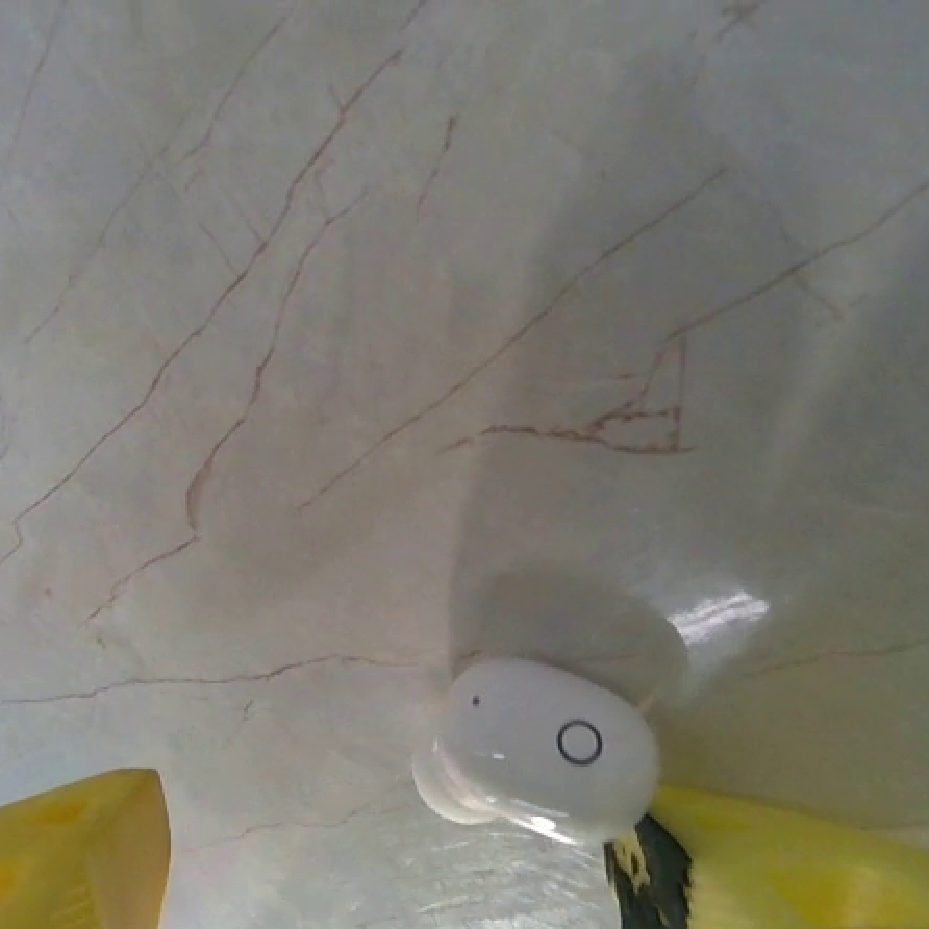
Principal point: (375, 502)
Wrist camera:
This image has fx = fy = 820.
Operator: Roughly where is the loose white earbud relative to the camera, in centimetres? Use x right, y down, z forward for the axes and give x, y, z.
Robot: (1.6, 2.4, 7.8)
